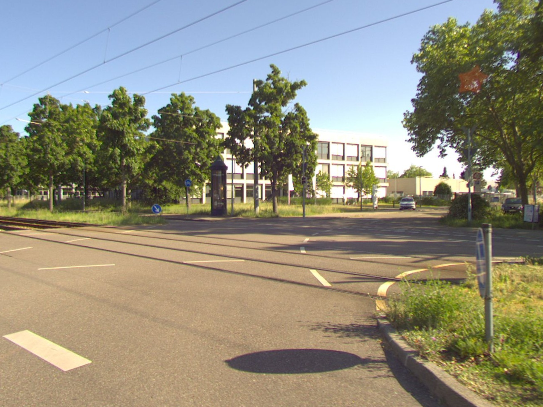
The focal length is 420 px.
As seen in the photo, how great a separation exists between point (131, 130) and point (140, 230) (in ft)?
24.3

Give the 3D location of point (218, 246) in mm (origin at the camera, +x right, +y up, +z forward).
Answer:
(-1674, -1309, 13255)

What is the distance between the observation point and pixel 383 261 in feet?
32.3

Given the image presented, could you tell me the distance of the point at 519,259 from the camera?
10341mm

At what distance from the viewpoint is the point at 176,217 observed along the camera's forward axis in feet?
129

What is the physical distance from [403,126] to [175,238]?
24419 millimetres

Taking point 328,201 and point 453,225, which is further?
point 328,201

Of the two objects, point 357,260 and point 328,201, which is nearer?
point 357,260

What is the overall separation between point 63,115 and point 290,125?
19322mm

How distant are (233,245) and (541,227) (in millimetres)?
17922

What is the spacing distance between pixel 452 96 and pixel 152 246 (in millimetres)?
18047

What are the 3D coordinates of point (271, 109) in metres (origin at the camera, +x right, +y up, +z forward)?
(0.02, 7.10, 32.26)

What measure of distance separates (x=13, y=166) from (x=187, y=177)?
53.1ft

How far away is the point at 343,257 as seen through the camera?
10.5 metres

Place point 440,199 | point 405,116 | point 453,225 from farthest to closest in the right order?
point 440,199 → point 405,116 → point 453,225

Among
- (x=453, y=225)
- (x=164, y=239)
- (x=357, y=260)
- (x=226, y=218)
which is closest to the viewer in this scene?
(x=357, y=260)

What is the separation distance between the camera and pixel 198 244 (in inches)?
546

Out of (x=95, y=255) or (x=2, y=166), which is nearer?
(x=95, y=255)

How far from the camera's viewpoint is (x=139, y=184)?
4965 cm

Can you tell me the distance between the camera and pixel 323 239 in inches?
636

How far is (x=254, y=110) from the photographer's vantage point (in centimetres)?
3327

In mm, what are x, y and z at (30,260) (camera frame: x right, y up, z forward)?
(-5813, -1323, 10067)

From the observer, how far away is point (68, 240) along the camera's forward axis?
15276mm
